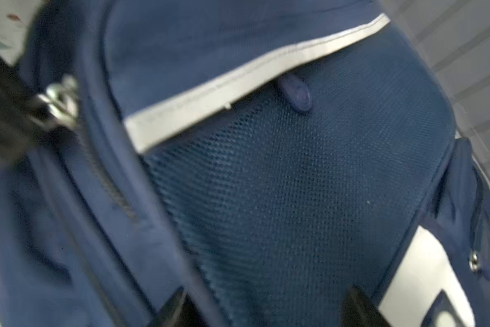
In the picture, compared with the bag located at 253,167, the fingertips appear lower.
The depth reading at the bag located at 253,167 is 10.7 centimetres.
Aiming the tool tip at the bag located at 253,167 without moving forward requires 0.6 centimetres to the left and 3.1 centimetres up.
